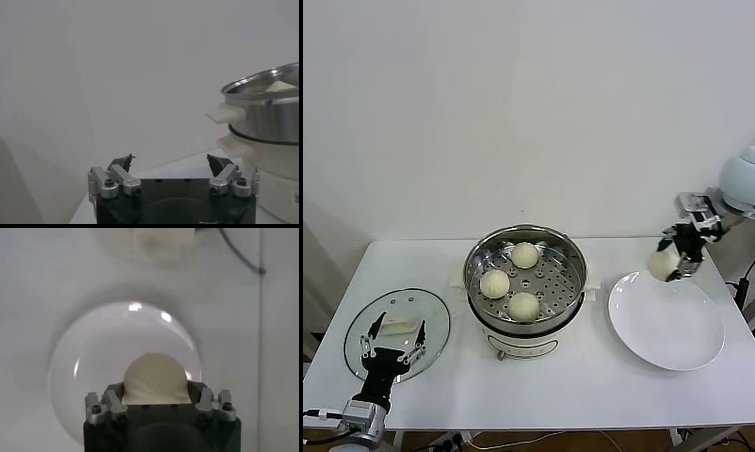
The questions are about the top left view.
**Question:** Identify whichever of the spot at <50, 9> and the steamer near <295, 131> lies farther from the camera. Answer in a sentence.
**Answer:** Checking the spot at <50, 9> against the steamer near <295, 131>, the farther from the camera turns out to be the spot at <50, 9>.

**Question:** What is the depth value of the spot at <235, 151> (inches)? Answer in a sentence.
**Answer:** From where the picture was taken, the spot at <235, 151> is about 12.6 in away.

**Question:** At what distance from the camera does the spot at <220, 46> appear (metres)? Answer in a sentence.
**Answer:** The spot at <220, 46> has a depth from the camera of 0.597 m.

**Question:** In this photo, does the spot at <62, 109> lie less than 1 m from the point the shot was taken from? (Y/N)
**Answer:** Y

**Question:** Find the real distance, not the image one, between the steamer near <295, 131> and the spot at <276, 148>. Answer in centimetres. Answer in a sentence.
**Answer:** The Euclidean distance from the steamer near <295, 131> to the spot at <276, 148> measures 3.8 cm.

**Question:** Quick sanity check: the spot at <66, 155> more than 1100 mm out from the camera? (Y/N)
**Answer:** N

